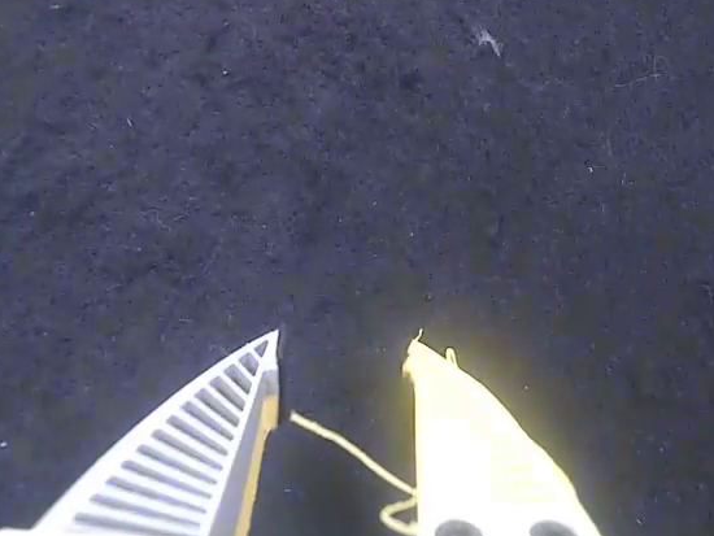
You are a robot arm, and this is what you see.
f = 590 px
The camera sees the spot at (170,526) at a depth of 8.0 cm.
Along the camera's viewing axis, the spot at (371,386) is 17.4 cm out.
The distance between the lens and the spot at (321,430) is 16.7 cm.
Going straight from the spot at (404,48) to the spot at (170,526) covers 18.5 cm.
